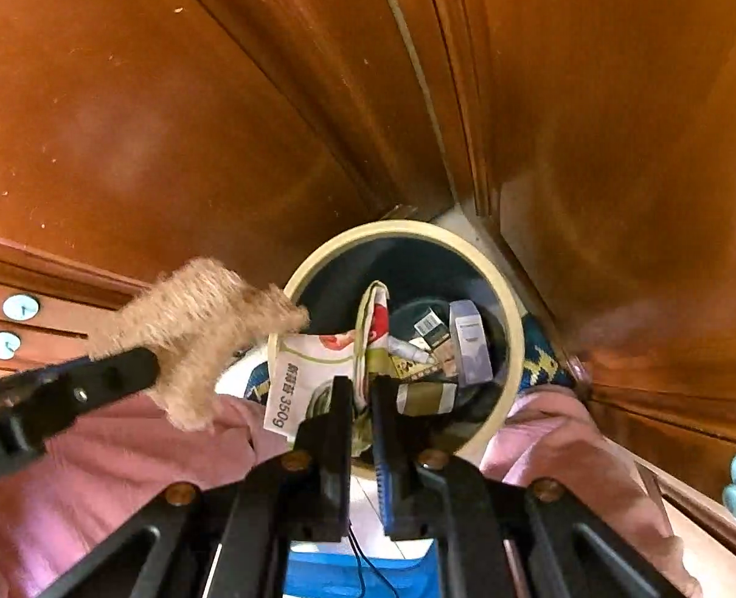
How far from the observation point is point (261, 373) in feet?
1.908

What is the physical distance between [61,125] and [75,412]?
163 millimetres

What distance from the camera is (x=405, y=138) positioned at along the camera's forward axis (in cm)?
31.8

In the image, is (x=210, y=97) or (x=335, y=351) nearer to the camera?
(x=335, y=351)

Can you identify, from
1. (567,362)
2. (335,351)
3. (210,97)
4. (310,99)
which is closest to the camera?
(335,351)

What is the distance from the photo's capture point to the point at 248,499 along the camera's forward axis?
64 mm

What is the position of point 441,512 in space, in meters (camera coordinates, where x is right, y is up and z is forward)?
(0.016, -0.045, 0.069)

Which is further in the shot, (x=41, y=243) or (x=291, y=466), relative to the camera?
(x=41, y=243)

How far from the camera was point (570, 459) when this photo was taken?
0.278 m

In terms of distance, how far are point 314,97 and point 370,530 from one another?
568 mm

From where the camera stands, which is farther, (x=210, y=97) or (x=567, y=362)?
(x=567, y=362)

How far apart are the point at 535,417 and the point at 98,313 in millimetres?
479

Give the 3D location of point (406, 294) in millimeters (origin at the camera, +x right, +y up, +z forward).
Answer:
(50, 5, 485)

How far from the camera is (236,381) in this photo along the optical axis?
620 mm

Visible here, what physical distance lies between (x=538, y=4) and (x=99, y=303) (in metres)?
0.388

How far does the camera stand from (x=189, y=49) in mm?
153

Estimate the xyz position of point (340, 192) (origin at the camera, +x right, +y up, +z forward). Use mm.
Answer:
(-27, 104, 355)

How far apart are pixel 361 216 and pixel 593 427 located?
355 millimetres

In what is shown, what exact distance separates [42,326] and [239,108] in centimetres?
27.4

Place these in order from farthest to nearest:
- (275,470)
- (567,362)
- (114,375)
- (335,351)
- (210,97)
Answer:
(567,362) → (210,97) → (335,351) → (114,375) → (275,470)

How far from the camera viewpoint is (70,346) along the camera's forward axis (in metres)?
0.302

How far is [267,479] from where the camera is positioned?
70 millimetres

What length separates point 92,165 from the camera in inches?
6.96
